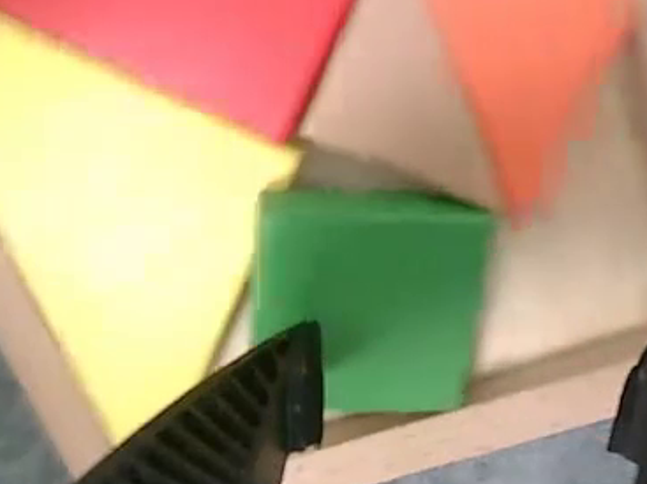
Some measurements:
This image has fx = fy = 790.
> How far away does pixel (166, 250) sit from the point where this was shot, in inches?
Pixel (166, 250) sits about 5.2 in away.
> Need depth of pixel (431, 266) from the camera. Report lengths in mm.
Pixel (431, 266) sits about 121 mm away.
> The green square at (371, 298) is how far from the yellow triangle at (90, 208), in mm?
Just about 47 mm.
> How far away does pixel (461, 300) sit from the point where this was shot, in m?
Pixel (461, 300) sits about 0.123 m away.
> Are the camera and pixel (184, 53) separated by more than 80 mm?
Yes
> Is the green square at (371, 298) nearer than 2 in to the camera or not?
No
